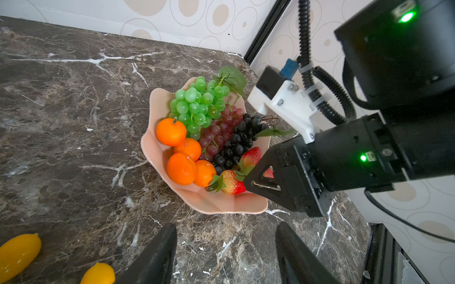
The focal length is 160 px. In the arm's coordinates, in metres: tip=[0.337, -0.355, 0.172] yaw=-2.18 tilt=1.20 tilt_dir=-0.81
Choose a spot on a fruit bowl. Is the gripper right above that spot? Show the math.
Fruit bowl: pixel (206, 202)
Going straight down, the gripper lands at: (166, 260)
Gap right in the picture ≈ 0.028 m
Gap up in the picture ≈ 0.056 m
Picture right, in the arm's axes = (cos(yaw), sin(yaw)) = (cos(-2.18), sin(-2.18)) = (-0.572, -0.820)
Picture up, in the arm's axes = (-sin(yaw), cos(yaw)) = (0.820, -0.572)
Move = gap right · picture right + gap up · picture up = 0.028 · (-0.572, -0.820) + 0.056 · (0.820, -0.572) = (0.030, -0.055) m
Target = tip + move = (0.337, -0.355) + (0.030, -0.055) = (0.367, -0.410) m
Length of the move = √(0.030² + (-0.055)²) = 0.063 m
Lined up (within 0.02 m)? 0.063 ≥ 0.02, so no
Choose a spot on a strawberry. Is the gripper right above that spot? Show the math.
Strawberry: pixel (225, 181)
Going straight down, the gripper lands at: (166, 260)
Gap right in the picture ≈ 0.057 m
Gap up in the picture ≈ 0.091 m
Picture right, in the arm's axes = (cos(yaw), sin(yaw)) = (cos(-2.18), sin(-2.18)) = (-0.572, -0.820)
Picture up, in the arm's axes = (-sin(yaw), cos(yaw)) = (0.820, -0.572)
Move = gap right · picture right + gap up · picture up = 0.057 · (-0.572, -0.820) + 0.091 · (0.820, -0.572) = (0.042, -0.099) m
Target = tip + move = (0.337, -0.355) + (0.042, -0.099) = (0.379, -0.454) m
Length of the move = √(0.042² + (-0.099)²) = 0.108 m
Lined up (within 0.02 m)? 0.108 ≥ 0.02, so no
